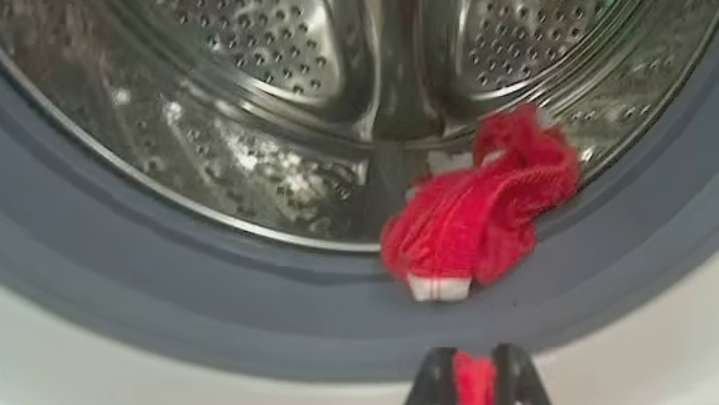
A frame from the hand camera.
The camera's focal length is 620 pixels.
- Estimate the real-world distance between the spot at pixel (199, 223) and the spot at pixel (689, 194). Measure in cm.
- 22.0 centimetres.
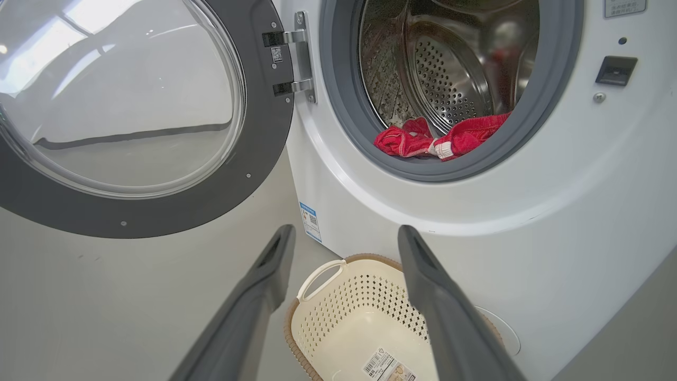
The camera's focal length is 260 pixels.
- Estimate the real-world distance between the spot at pixel (451, 16) and the spot at pixel (394, 34). Measure in cm.
- 13.7 centimetres.
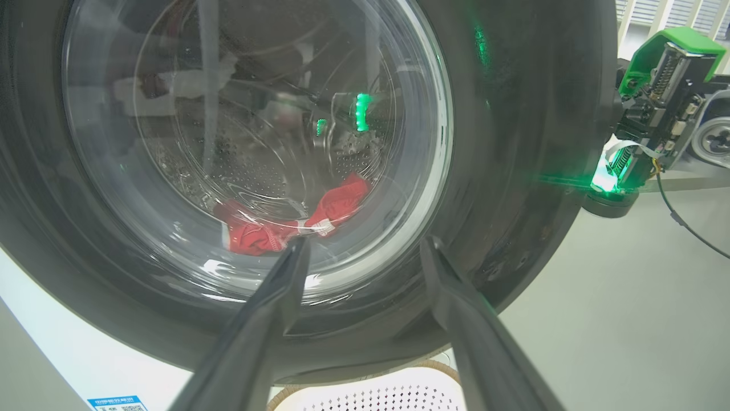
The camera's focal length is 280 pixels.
- Estimate the real-world distance between the spot at pixel (65, 227) and the spot at pixel (76, 303). Measure in cm.
- 7.1 centimetres.
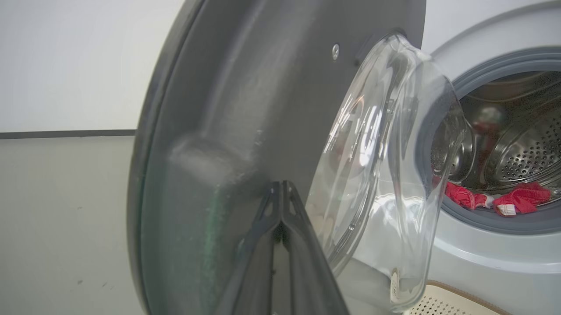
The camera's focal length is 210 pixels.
- Estimate the real-world distance between the spot at pixel (478, 47) and the spot at pixel (501, 281). Measure in cm.
- 48.4 centimetres.
